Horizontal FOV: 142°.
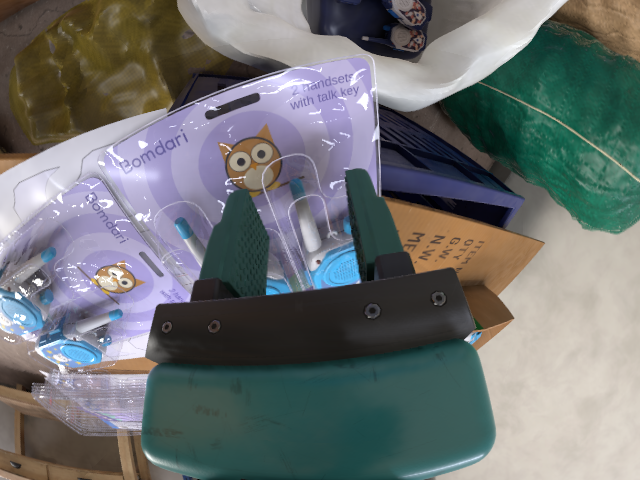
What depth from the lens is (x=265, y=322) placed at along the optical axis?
64 millimetres

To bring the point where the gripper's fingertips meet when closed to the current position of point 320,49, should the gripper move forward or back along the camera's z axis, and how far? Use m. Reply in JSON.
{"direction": "forward", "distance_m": 0.082}

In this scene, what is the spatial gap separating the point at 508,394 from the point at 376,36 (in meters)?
1.341

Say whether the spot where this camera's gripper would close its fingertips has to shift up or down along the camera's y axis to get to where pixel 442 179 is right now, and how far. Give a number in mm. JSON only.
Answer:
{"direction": "up", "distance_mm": 43}

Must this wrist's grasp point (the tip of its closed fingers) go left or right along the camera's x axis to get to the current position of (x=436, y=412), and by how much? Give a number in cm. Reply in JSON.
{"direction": "right", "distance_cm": 3.3}

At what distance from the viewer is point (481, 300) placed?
0.388 metres

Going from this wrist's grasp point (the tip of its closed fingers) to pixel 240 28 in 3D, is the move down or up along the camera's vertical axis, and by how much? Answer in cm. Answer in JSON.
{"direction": "up", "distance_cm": 17.1}

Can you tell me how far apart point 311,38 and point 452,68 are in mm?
154

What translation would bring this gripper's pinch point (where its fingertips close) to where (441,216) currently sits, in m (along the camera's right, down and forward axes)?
(0.130, -0.007, 0.108)

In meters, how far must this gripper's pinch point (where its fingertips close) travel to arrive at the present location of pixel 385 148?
0.196

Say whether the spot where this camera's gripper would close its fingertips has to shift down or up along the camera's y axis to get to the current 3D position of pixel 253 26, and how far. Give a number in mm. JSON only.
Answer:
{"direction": "up", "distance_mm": 177}

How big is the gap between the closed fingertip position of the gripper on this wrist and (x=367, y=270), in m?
0.059

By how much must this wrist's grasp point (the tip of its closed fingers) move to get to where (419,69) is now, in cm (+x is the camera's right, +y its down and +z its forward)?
(12.1, -17.5, 10.2)

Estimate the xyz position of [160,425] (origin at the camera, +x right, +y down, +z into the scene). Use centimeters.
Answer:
(-4.2, 4.9, 4.6)

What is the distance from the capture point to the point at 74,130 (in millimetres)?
309

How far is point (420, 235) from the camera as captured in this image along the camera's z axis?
0.246 meters

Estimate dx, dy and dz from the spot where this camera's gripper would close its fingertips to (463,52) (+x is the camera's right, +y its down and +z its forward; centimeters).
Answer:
(16.2, -18.3, 6.4)

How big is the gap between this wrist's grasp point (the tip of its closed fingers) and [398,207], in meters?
0.105

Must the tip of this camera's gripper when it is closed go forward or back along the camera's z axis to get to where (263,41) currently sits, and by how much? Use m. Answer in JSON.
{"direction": "forward", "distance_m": 0.055}

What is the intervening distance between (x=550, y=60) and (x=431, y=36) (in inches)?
11.19
